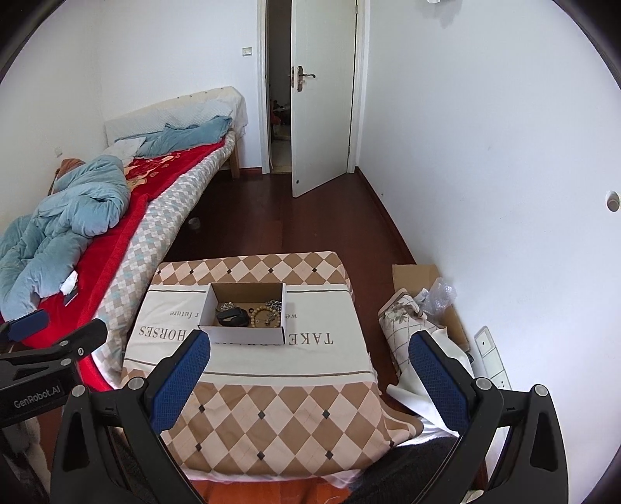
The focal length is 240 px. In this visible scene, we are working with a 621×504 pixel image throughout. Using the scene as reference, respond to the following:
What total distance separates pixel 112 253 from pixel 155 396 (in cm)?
84.1

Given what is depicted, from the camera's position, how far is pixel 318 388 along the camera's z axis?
0.42 meters

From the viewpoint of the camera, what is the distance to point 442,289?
2.775 ft

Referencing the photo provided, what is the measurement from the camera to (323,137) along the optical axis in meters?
1.77

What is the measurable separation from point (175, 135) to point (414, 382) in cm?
231.2

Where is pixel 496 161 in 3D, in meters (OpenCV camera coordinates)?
(0.626, -0.340, 0.558)

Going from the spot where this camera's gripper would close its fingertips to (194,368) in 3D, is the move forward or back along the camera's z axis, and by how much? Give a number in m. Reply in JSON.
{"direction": "back", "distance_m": 0.039}

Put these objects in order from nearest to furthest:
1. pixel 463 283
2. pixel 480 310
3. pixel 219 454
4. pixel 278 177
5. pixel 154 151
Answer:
pixel 219 454
pixel 480 310
pixel 463 283
pixel 154 151
pixel 278 177

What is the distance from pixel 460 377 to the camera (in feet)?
0.23

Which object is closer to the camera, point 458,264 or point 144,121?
point 458,264

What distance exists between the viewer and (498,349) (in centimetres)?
56.9

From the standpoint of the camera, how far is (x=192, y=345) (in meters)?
0.09

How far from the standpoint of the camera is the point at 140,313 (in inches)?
20.85

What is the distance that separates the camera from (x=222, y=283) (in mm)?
530

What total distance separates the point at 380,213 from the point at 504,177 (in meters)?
1.22

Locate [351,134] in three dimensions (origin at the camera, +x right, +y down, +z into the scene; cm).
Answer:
(40.9, -124.1, 203.7)

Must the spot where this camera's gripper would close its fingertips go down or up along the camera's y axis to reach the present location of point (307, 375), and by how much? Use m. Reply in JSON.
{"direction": "down", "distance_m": 0.187}

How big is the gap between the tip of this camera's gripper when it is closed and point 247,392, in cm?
37.5

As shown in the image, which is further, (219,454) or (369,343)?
(369,343)

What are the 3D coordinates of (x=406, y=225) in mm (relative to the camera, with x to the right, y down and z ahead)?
(583, -227, 1335)

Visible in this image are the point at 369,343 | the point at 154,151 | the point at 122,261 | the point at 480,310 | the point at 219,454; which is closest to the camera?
the point at 219,454

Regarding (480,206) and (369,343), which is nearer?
(480,206)

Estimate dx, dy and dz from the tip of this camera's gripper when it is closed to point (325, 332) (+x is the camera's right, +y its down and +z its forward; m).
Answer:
(0.037, 0.116, 0.392)

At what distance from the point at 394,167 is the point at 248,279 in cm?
126.3

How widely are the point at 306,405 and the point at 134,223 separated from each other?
0.88 metres

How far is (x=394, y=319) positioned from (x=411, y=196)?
2.528ft

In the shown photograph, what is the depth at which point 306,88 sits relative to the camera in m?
1.35
